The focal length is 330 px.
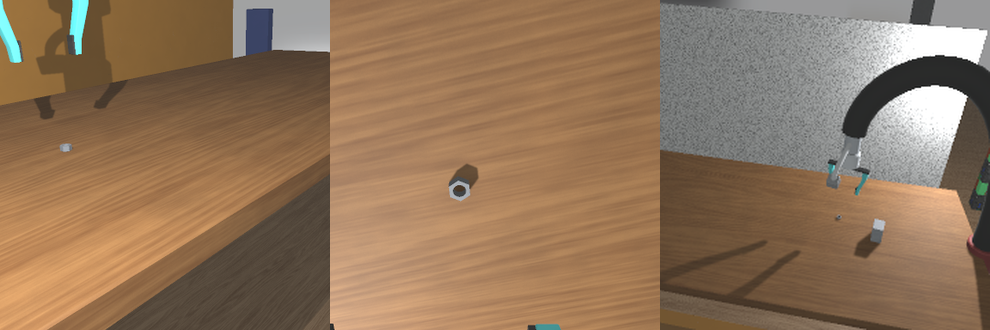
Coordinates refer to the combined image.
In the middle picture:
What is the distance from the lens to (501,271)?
0.248 meters

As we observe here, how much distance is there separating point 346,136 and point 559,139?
130 mm

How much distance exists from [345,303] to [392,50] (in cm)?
19.1

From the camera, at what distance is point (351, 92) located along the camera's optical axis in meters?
0.185

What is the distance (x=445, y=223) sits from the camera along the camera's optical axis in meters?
0.227

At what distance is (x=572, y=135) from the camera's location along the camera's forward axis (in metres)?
0.211

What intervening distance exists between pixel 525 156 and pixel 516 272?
9.3 cm

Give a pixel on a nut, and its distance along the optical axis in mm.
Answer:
(459, 194), 214 mm

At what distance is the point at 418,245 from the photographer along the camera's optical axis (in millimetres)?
232

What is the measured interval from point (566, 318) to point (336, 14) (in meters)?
0.267

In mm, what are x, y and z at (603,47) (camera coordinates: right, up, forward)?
(60, 65, 191)

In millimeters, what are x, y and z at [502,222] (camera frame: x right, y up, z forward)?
(5, -39, 231)

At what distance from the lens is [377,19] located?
0.172 metres

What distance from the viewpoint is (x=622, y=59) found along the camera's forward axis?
0.195 m

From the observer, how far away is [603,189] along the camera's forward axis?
0.229 meters
